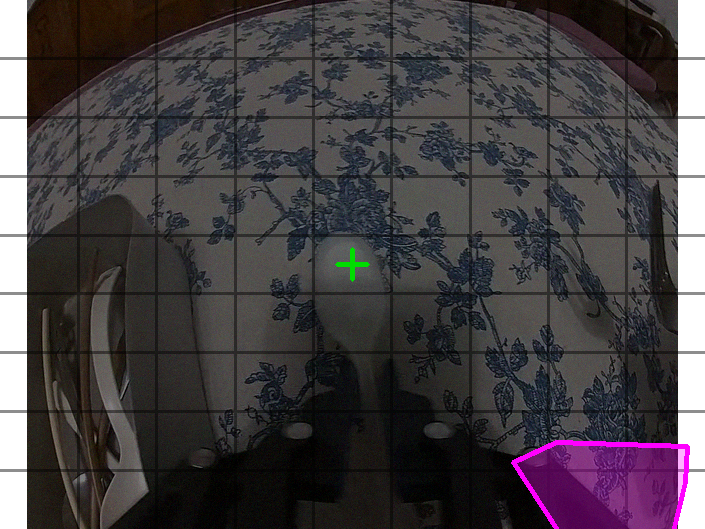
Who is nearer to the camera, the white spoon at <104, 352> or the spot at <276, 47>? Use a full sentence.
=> Looking at the white spoon at <104, 352> and the spot at <276, 47>, what sits nearer the lens is the white spoon at <104, 352>.
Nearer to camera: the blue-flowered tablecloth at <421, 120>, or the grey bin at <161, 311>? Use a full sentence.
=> Between the grey bin at <161, 311> and the blue-flowered tablecloth at <421, 120>, the nearer to the camera turns out to be the grey bin.
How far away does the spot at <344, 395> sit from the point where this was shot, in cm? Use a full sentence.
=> The scene depth at the spot at <344, 395> is 9.5 centimeters.
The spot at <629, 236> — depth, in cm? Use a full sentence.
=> Looking through the camera, the spot at <629, 236> is about 15.4 centimeters away.
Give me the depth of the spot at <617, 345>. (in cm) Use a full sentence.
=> The picture puts the spot at <617, 345> at a depth of 12.2 centimeters.
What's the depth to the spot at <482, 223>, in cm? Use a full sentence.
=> The picture puts the spot at <482, 223> at a depth of 15.9 centimeters.
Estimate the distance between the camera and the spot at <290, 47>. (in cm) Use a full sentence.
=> From the viewpoint of this photo, the spot at <290, 47> is 27.9 centimeters away.
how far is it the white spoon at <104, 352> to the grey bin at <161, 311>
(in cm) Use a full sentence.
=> As the crow flies, the white spoon at <104, 352> to the grey bin at <161, 311> is 4.0 centimeters.
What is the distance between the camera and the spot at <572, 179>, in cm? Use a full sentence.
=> Seen from the camera, the spot at <572, 179> lies at a depth of 17.7 centimeters.
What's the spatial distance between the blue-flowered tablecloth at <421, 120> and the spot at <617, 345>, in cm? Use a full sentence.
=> Taking depth into account, the blue-flowered tablecloth at <421, 120> and the spot at <617, 345> are 18.9 centimeters apart.
